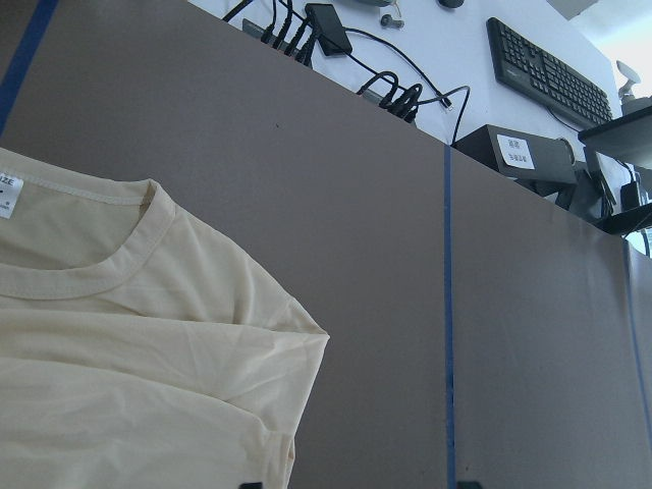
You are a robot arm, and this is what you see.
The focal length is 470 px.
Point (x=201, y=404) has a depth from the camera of 31 cm.
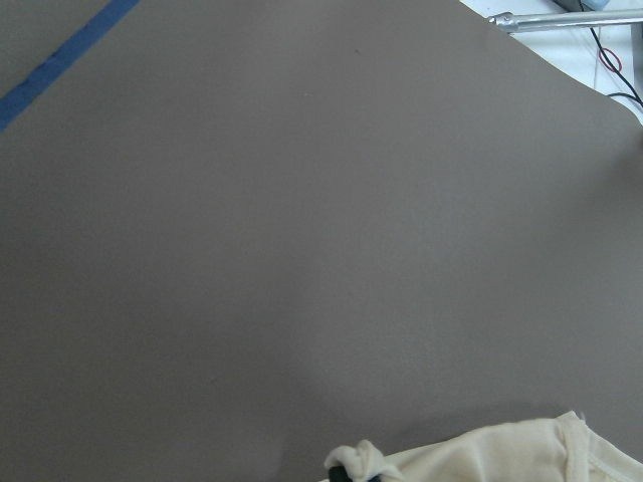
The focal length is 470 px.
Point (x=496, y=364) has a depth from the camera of 24 cm.
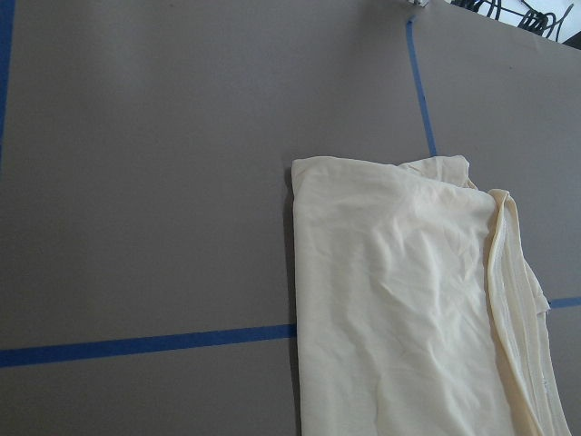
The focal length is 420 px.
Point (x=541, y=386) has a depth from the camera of 47 cm.
